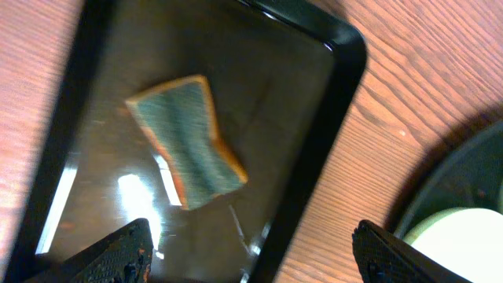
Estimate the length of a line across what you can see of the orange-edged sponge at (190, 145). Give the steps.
Actual span ≈ 9.9 cm
Endpoints: (162, 83), (214, 197)
Span in pixels = √((214 − 162)² + (197 − 83)²) = 125 px
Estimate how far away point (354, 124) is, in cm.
24.5
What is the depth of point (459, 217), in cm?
27.7
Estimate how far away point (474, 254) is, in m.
0.307
